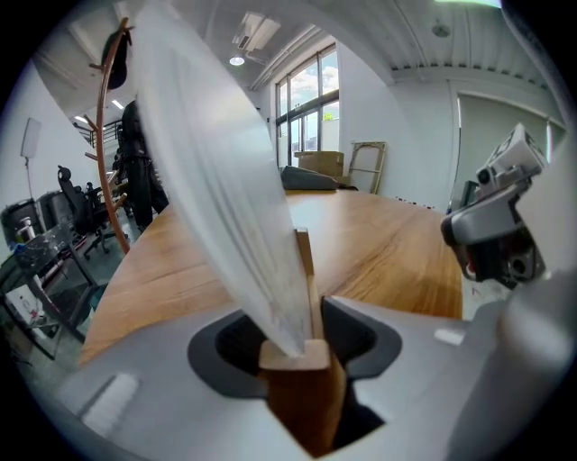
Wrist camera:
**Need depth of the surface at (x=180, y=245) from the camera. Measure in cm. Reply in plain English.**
Maybe 20.6 cm.

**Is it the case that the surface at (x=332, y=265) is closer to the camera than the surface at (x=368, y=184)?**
Yep.

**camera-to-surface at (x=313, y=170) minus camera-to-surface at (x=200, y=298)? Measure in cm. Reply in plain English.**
It's 241.8 cm farther away.

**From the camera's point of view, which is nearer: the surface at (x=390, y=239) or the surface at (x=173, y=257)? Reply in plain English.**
That would be the surface at (x=173, y=257).

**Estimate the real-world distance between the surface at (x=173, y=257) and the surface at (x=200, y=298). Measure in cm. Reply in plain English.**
About 11.1 cm.

